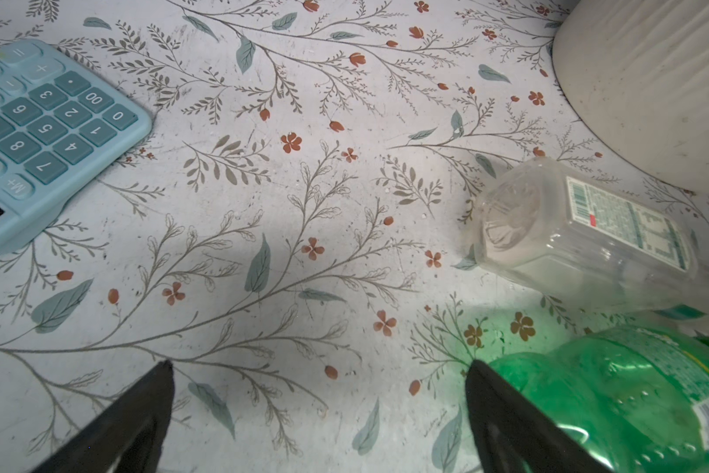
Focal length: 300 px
Q1. From the camera's angle, does the green bottle at pixel column 637, row 390 head right if it's pushed away from the teal calculator at pixel column 13, row 125?
A1. yes

Q2. Would the claim 'the green bottle at pixel column 637, row 390 sits to the left of the teal calculator at pixel column 13, row 125 from the camera's view' be a mistake?
A2. yes

